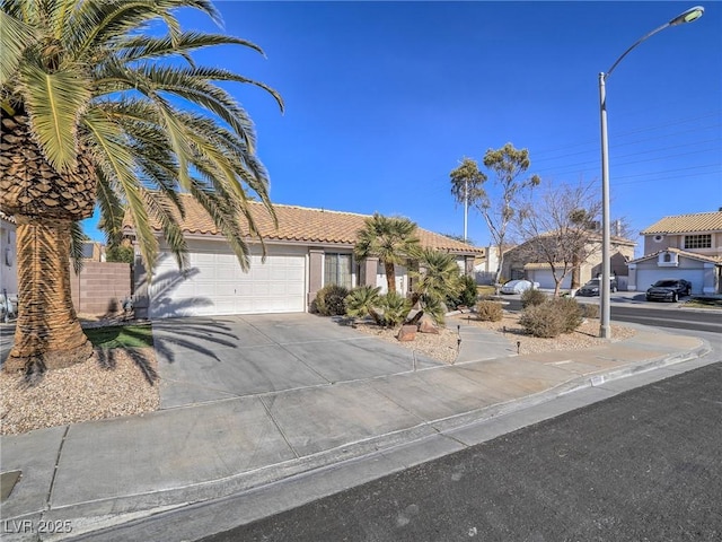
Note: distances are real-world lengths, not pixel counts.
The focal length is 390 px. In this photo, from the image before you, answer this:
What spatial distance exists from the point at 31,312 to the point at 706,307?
101 feet

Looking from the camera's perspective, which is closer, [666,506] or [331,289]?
[666,506]

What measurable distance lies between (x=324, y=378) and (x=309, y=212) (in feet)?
43.6

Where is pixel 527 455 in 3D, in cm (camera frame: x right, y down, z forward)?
(184, 204, 430)

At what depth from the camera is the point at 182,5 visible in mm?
5355

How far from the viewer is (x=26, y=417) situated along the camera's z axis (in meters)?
4.64

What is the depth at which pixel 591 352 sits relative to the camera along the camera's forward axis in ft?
31.7

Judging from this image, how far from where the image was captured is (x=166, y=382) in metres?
6.15

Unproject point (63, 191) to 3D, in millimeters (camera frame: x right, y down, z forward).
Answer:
(-4060, -1086, 5305)

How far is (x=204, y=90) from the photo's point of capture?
21.0ft

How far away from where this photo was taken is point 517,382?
695 cm

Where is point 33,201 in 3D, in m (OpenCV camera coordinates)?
(-4.33, -0.92, 5.13)

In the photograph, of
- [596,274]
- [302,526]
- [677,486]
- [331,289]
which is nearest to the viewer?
[302,526]

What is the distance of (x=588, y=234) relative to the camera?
1592 centimetres

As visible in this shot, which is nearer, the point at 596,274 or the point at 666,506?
the point at 666,506

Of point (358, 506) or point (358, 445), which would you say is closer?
point (358, 506)

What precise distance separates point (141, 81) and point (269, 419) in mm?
4881

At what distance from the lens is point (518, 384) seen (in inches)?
269

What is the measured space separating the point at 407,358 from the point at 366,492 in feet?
15.9

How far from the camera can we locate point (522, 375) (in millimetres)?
7383

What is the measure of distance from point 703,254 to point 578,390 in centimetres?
3929

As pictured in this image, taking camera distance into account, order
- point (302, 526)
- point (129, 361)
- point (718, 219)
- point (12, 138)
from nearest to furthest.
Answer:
point (302, 526)
point (12, 138)
point (129, 361)
point (718, 219)

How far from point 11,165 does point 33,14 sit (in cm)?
206
